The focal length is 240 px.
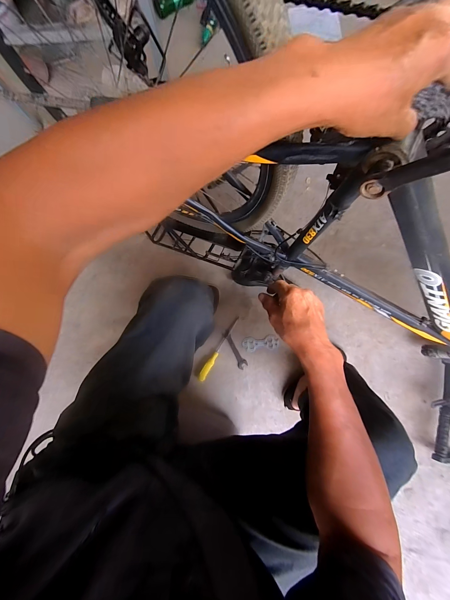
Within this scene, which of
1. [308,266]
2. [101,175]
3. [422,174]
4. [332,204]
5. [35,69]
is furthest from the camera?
[35,69]

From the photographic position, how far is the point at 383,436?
334 mm

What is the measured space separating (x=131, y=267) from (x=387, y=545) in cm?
93.6

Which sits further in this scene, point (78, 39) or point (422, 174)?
point (78, 39)

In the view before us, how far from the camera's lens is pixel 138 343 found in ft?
1.272

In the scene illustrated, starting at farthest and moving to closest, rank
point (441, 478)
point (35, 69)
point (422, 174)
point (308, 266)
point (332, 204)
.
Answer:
point (35, 69) → point (441, 478) → point (308, 266) → point (332, 204) → point (422, 174)

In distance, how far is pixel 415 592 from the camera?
0.713 m

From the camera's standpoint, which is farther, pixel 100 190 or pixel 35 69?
pixel 35 69

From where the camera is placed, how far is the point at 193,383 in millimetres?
833

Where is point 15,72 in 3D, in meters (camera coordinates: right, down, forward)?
(-0.404, -0.439, 0.470)

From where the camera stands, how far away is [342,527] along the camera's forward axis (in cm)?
26.4

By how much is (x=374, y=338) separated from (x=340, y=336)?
0.110 meters

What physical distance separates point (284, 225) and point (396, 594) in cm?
90.4

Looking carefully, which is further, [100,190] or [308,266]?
[308,266]

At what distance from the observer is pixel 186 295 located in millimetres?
400

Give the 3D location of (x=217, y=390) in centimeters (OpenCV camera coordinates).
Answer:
(-2.6, 30.9, 83.1)

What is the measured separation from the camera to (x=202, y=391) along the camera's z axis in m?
0.831

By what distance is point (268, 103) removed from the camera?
150mm

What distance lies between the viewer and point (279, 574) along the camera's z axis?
0.319m

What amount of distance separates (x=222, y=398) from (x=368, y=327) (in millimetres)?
559

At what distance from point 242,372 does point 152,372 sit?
49.7cm

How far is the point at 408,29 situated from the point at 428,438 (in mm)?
982

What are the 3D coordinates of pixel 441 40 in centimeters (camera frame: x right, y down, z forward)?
(14.7, -17.6, 16.5)
